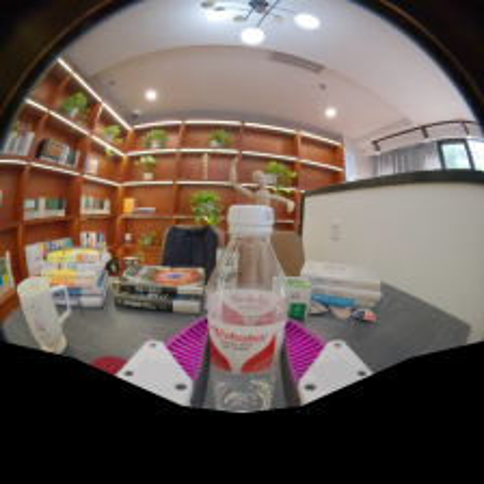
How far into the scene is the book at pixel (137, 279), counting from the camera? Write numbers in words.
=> forty-three centimetres
